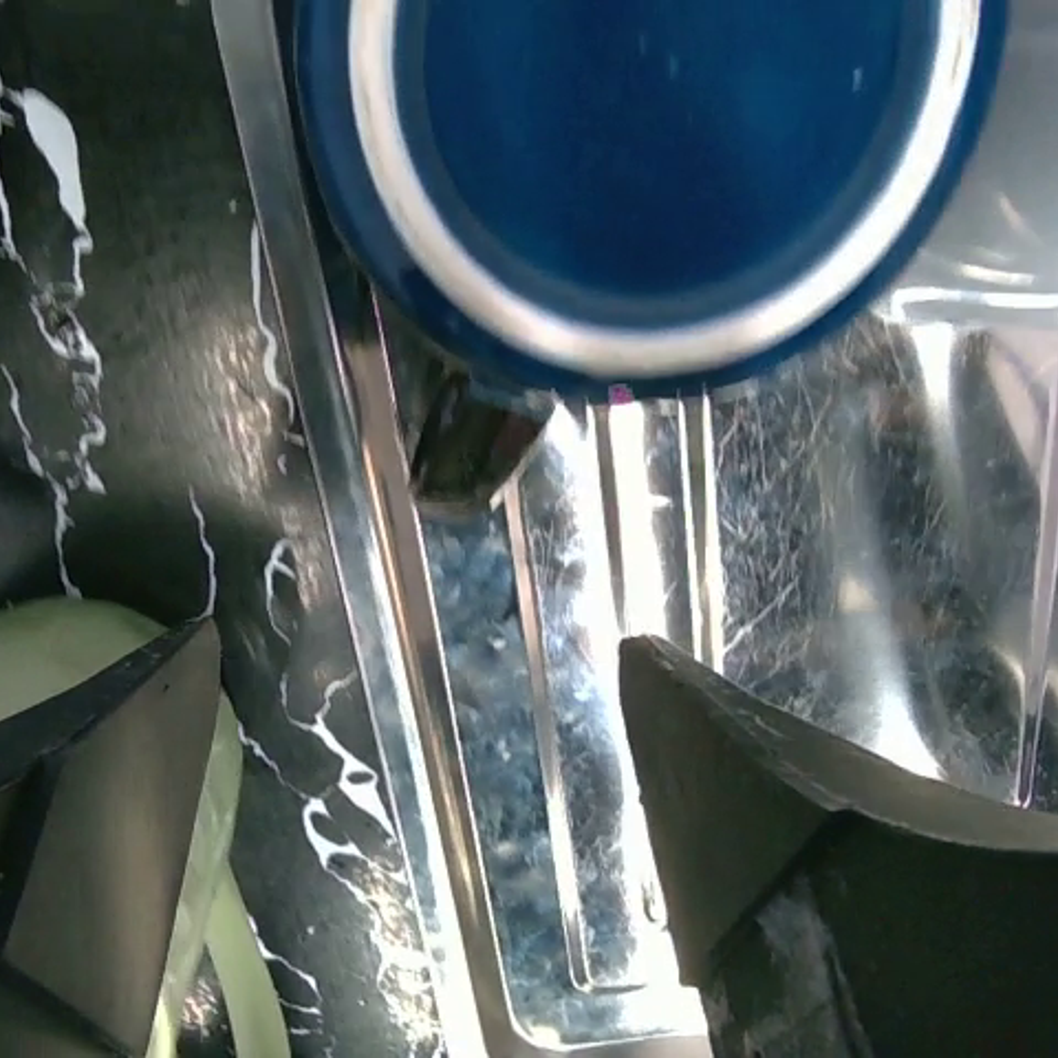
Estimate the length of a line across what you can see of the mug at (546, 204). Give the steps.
Real size ≈ 7.4 cm
Opposite edges: (325, 204), (944, 204)
Apparent size = 944 − 325 = 619 px
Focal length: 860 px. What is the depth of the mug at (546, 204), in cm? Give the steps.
Distance from the camera = focal length × real size ÷ apparent size = 860 × 7.4 ÷ 619 = 10.3 cm
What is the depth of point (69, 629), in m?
0.189
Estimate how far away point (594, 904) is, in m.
0.248
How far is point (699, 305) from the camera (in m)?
0.104
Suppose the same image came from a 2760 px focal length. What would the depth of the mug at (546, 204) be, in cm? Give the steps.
Distance from the camera = focal length × real size ÷ apparent size = 2760 × 7.4 ÷ 619 = 33.0 cm
